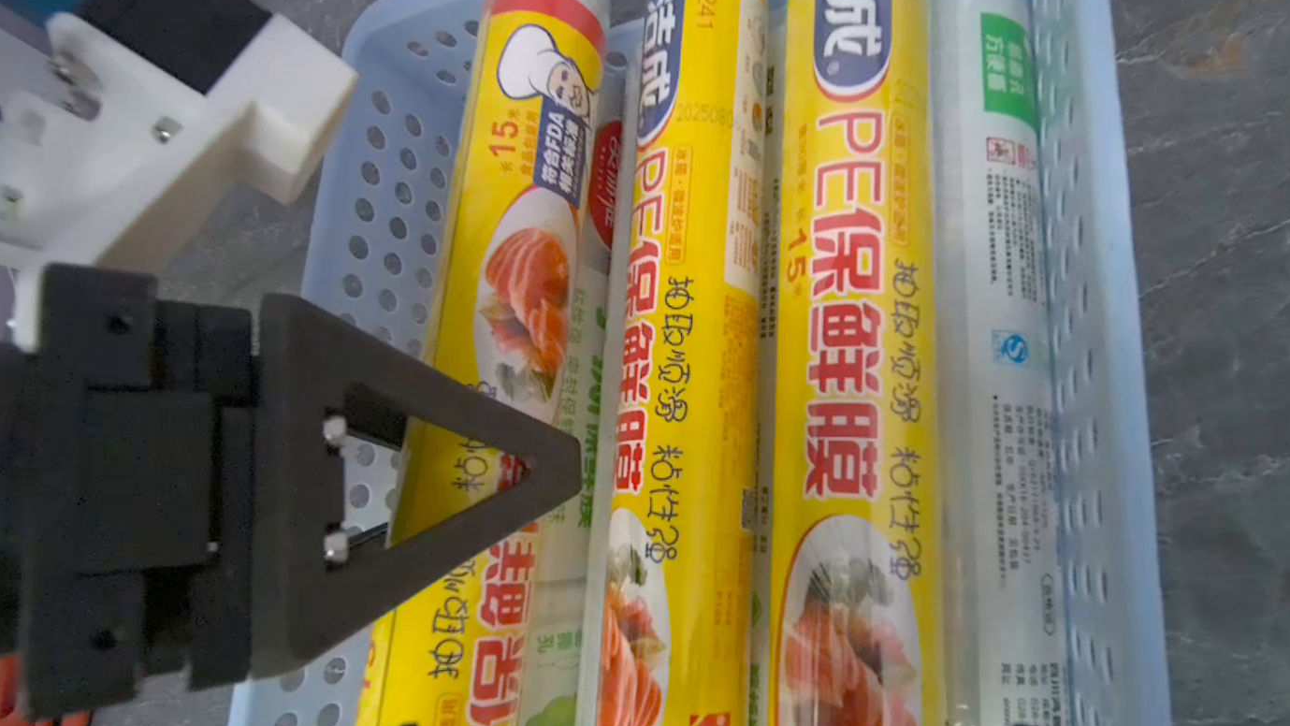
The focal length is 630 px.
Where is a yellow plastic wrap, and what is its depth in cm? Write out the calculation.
Location: (857, 453)
Edges: (775, 430), (936, 434)
Apparent size = √((936 - 775)² + (434 - 430)²) = 161 px
Real size ≈ 3.8 cm
Depth = focal length × real size / apparent size = 630 × 3.8 / 161 = 14.9 cm
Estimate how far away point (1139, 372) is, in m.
0.123
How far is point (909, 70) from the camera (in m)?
0.164
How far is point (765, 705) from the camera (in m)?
0.167
